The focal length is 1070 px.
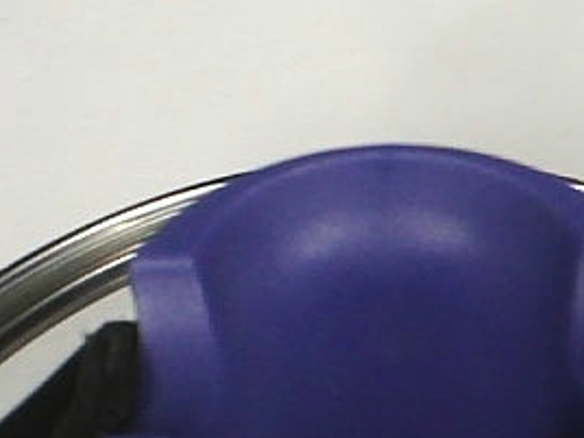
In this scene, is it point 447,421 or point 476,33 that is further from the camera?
point 476,33

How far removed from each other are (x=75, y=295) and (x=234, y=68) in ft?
0.775

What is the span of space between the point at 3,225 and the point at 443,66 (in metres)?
0.184

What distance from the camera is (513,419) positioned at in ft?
0.379

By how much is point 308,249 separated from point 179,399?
23 mm

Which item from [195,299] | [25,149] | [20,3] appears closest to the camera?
[195,299]

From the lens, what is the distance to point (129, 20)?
0.395 meters

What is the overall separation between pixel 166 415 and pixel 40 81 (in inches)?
12.26

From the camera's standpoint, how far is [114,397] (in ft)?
0.360

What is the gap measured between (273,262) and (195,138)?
30.4 cm

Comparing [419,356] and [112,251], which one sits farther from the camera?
[112,251]

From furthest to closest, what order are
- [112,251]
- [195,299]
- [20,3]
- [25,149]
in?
[25,149], [20,3], [112,251], [195,299]

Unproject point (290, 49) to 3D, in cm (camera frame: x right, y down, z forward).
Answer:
(-0.1, -6.5, 40.6)

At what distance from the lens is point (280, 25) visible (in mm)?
401

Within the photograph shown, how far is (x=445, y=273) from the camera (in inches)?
4.92

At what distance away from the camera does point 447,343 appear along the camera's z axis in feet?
0.399

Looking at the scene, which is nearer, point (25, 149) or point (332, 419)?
point (332, 419)

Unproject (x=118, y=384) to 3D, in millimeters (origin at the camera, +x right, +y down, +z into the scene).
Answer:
(-17, 16, 111)

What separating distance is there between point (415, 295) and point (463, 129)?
1.036ft

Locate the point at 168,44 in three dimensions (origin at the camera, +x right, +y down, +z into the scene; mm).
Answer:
(-46, -65, 402)

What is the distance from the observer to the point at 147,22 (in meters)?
0.396

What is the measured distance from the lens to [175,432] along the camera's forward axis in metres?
0.113

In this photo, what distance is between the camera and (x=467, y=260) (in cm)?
12.5
